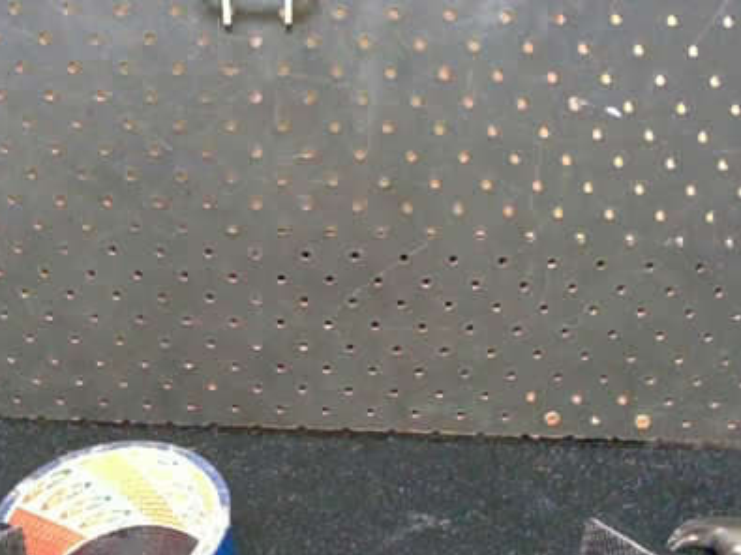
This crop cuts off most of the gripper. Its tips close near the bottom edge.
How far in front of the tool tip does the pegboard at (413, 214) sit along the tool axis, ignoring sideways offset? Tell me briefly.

Estimated 23.8 cm.

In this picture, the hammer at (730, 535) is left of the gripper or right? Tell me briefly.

Hmm, right.

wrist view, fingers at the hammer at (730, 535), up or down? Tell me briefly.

Needs to go down.

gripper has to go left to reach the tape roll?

Yes.

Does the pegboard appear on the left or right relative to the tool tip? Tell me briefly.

Right, no doubt.

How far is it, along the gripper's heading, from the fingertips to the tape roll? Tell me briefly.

13.9 cm.

